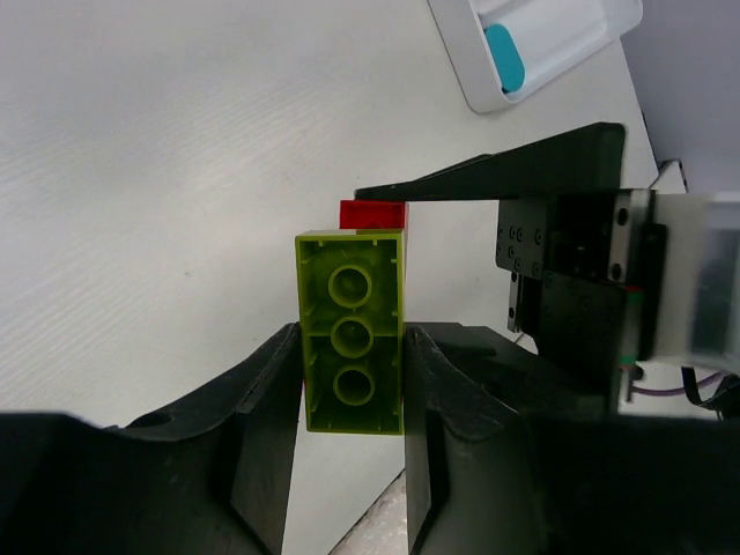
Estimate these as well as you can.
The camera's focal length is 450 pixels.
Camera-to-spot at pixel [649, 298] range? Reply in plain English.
It's 15.7 cm away.
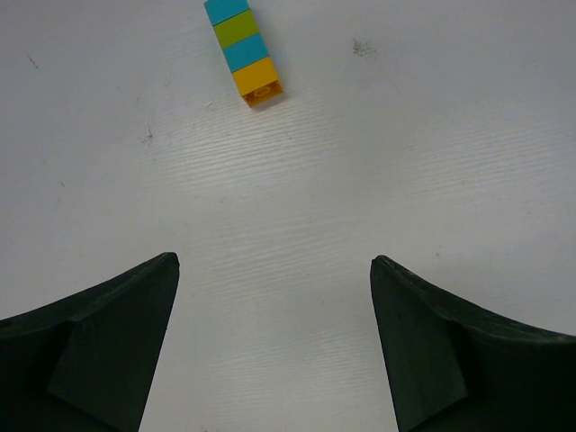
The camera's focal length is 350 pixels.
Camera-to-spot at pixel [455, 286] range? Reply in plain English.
It's 27.9 cm away.
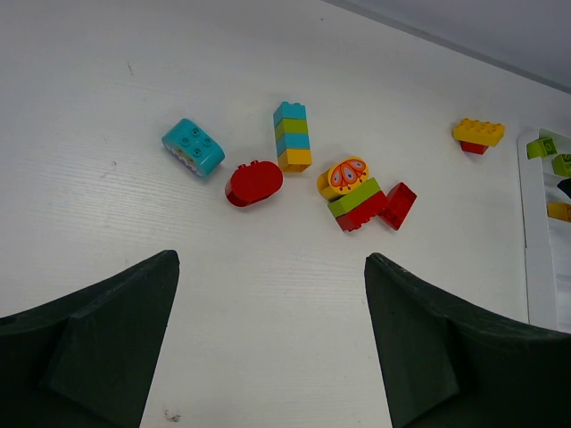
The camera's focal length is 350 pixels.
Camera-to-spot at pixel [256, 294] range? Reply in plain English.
It's 39.4 cm away.
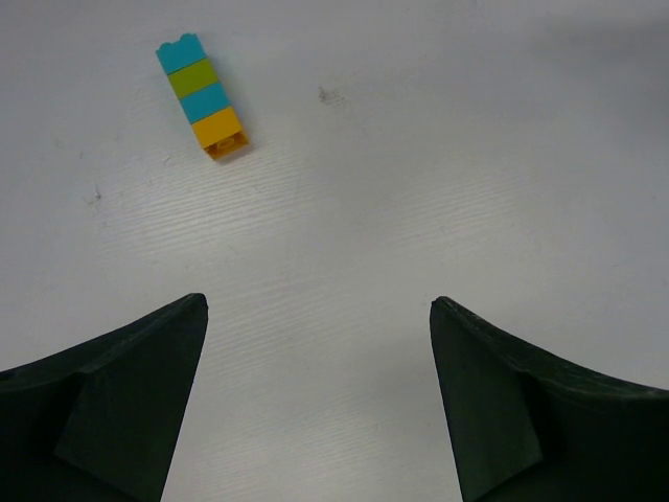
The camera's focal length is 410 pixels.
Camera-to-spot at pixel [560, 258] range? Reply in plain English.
It's 31.8 cm away.
